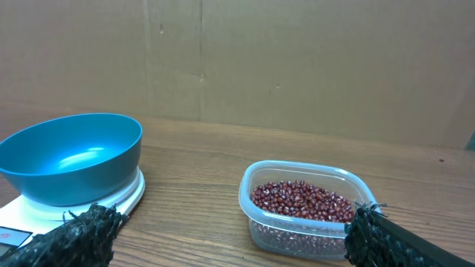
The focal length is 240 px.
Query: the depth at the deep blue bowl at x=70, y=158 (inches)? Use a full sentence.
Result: The deep blue bowl at x=70, y=158 sits 14.8 inches from the camera.
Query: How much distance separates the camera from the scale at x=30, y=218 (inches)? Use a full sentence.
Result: The photo places the scale at x=30, y=218 at a depth of 11.5 inches.
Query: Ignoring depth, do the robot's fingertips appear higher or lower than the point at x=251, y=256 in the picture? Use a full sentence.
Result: In the picture, the robot's fingertips appear higher than the point at x=251, y=256.
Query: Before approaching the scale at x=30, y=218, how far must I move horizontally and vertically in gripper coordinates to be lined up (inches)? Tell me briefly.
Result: You'd move 9.9 inches to the left and 5.8 inches down.
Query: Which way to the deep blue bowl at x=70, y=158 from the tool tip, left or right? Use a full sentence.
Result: To center on the deep blue bowl at x=70, y=158, the arm must translate left.
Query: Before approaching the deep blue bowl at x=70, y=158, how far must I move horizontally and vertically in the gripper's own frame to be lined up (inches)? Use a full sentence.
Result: It's 10.3 inches to the left and 4.8 inches down in the gripper's frame.
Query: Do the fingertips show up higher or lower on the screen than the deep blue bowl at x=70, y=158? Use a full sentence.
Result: In the photo, the fingertips appear lower than the deep blue bowl at x=70, y=158.
